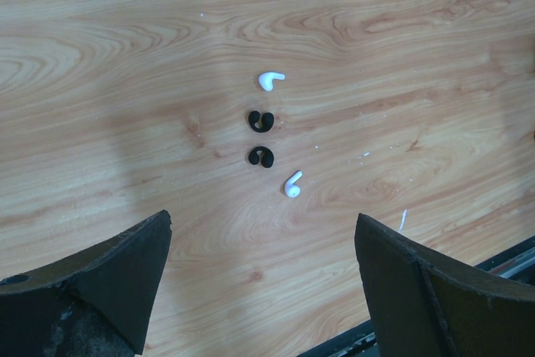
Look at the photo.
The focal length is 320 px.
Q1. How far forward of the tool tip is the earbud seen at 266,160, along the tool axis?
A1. roughly 153mm

